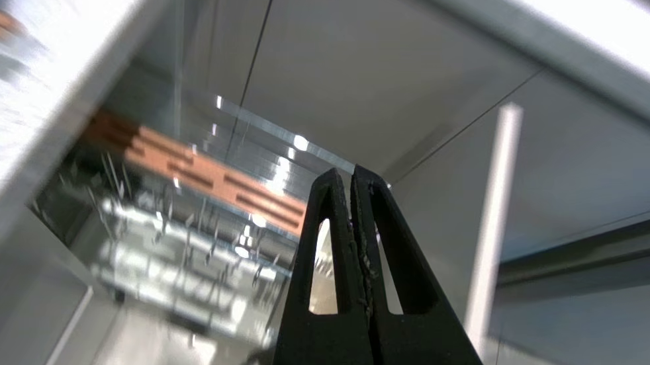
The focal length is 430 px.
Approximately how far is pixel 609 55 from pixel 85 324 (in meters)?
0.780

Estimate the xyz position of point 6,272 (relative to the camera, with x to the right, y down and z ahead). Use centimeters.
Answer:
(-28.1, 8.0, 37.1)

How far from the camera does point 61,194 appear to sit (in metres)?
0.541

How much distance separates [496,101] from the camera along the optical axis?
0.566m

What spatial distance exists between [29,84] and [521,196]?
72.8 centimetres

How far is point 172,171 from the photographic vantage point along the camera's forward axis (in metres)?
0.548

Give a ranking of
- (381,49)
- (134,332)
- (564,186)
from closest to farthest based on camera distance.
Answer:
(381,49)
(564,186)
(134,332)

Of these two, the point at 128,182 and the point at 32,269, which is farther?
the point at 128,182

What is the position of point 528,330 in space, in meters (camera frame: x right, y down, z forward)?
(0.517, 0.378, 1.105)

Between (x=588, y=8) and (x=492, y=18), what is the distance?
10.4cm

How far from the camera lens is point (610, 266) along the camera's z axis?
0.755 m

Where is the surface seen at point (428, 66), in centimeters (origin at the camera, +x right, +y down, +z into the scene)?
(12.7, -14.5, 55.1)

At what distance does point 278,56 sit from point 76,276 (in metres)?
0.407

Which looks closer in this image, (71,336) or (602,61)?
(602,61)

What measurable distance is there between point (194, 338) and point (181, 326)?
0.040 metres

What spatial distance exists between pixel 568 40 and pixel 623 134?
19.3cm

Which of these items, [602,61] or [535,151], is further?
[535,151]

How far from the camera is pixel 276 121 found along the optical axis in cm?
76.2

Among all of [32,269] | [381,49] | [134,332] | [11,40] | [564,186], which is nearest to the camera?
[11,40]

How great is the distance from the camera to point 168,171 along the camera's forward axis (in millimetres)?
547

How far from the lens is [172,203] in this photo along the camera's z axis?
603mm

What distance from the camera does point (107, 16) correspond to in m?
0.287

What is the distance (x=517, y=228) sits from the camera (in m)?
0.848
